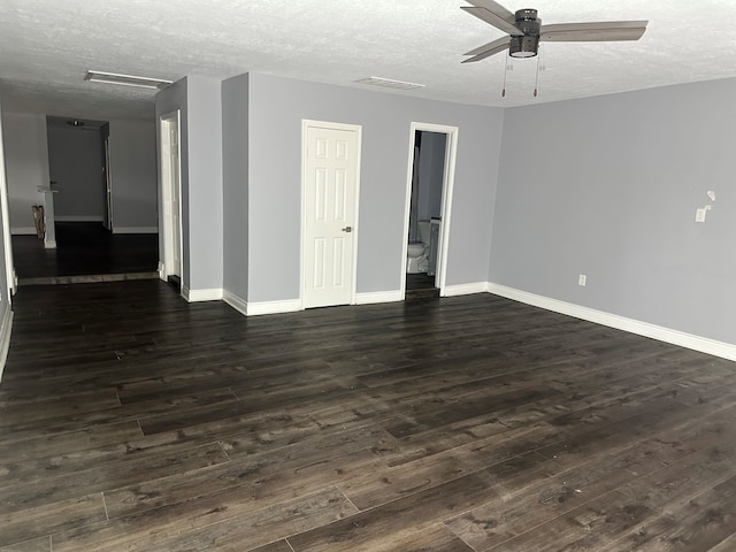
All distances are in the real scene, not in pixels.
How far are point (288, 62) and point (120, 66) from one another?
166 cm

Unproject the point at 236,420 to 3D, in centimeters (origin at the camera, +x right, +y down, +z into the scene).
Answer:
(-79, 87, 305)

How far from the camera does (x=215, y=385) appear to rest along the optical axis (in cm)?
353

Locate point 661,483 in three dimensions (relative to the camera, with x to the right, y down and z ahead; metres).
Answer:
(1.50, 1.06, 2.59)

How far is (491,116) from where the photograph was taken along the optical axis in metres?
6.55

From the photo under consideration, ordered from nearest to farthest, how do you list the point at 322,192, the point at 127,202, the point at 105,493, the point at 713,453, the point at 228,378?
the point at 105,493 → the point at 713,453 → the point at 228,378 → the point at 322,192 → the point at 127,202

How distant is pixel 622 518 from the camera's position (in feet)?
7.54

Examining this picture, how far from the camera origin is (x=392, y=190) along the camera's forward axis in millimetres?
5996

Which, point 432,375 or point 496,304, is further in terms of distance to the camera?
point 496,304

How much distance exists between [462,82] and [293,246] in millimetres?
2376

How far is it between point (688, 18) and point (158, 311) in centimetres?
504

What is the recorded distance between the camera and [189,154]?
5438mm

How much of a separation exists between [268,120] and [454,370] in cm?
302

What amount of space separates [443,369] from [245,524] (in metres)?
2.22

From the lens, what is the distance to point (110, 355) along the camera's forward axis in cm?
401

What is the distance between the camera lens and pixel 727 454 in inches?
114

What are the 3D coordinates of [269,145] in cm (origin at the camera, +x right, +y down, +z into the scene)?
(-99, -131, 510)

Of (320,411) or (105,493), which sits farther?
(320,411)

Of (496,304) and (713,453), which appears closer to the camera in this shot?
(713,453)

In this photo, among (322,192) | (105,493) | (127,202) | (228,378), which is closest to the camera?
(105,493)

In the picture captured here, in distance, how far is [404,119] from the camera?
5.89 m

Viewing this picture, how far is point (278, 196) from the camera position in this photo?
5.25 m

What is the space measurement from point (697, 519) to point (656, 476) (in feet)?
1.11
